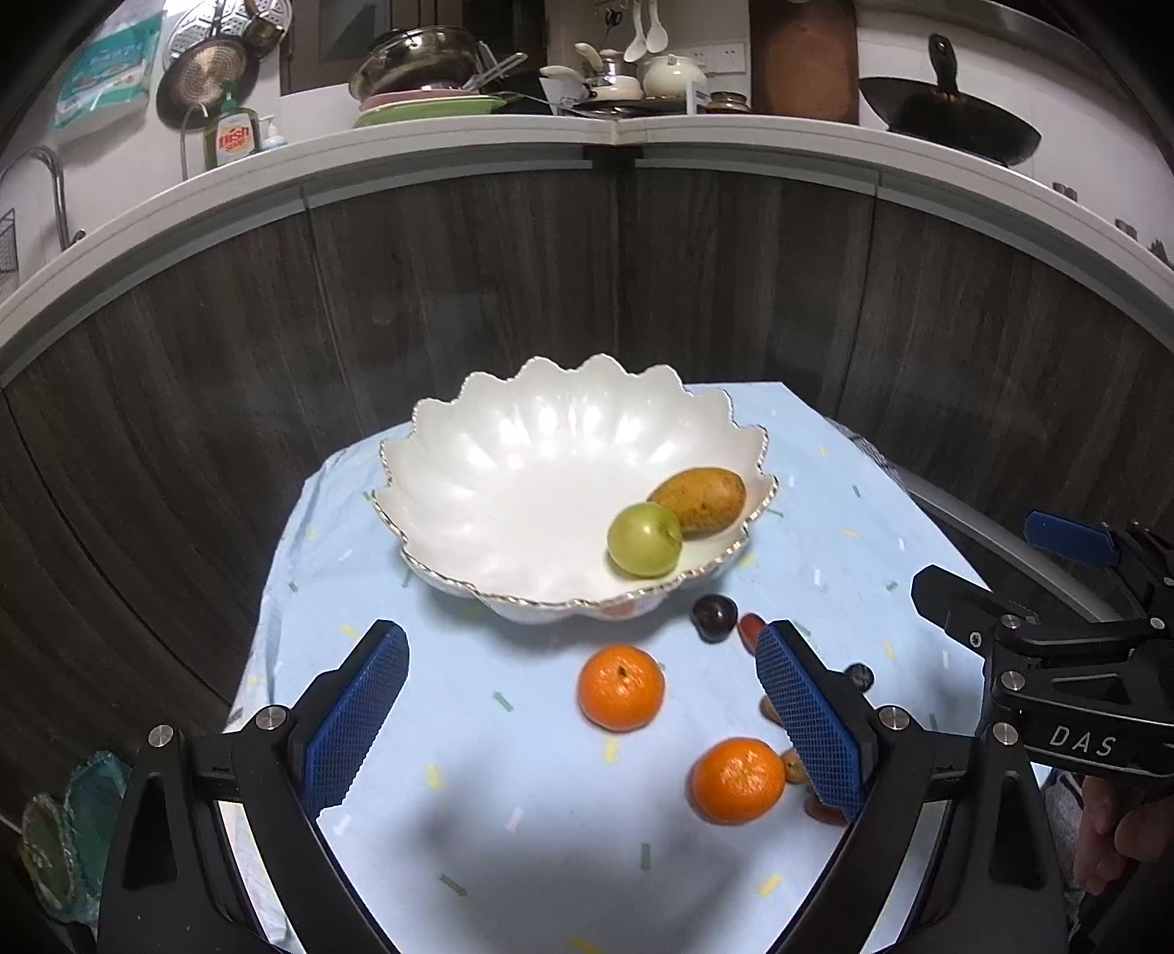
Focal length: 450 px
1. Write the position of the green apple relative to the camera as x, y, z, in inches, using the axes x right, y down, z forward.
[1.5, 0.8, 10.6]
